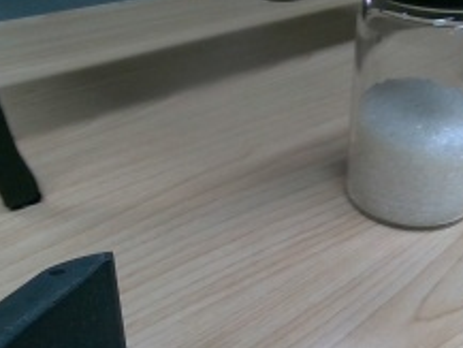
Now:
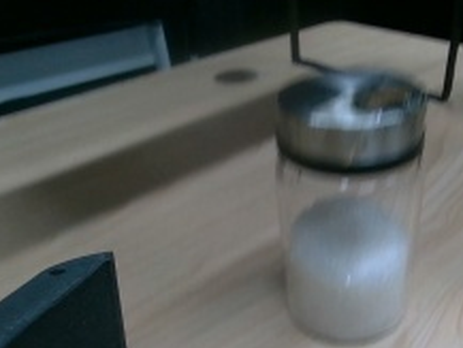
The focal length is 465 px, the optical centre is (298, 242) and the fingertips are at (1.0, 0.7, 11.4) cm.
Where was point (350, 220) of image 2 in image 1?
[427, 97]
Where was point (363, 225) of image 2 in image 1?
[441, 102]
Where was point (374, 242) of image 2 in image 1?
[453, 118]
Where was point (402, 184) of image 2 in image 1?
out of view
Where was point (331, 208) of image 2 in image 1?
[405, 86]
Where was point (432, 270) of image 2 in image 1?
out of view
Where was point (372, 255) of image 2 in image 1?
[451, 129]
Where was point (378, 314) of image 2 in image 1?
[449, 200]
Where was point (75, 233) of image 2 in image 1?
[115, 117]
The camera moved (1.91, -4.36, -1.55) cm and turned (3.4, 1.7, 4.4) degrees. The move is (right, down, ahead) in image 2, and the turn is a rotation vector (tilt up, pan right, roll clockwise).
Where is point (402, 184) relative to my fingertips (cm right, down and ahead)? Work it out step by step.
Same point in image 1: out of view, so can't triangulate
Depth by eye ~ 17.8 cm
Right of the camera = (x - centre x) * depth / focal length = (402 - 298) * 17.8 / 465 = 4.0 cm
Down from the camera = (y - centre y) * depth / focal length = (184 - 242) * 17.8 / 465 = -2.2 cm
From the fingertips = (right, down, depth) - fingertips = (4.0, -2.2, 17.8) - (1.0, 0.7, 11.4) = (3.0, -2.9, 6.4) cm
Between the fingers? no
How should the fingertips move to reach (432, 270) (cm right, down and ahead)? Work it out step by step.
Same point in image 1: out of view, so can't triangulate
Depth by eye ~ 25.2 cm
Right of the camera = (x - centre x) * depth / focal length = (432 - 298) * 25.2 / 465 = 7.3 cm
Down from the camera = (y - centre y) * depth / focal length = (270 - 242) * 25.2 / 465 = 1.5 cm
From the fingertips = (right, down, depth) - fingertips = (7.3, 1.5, 25.2) - (1.0, 0.7, 11.4) = (6.3, 0.8, 13.8) cm
Between the fingers? no
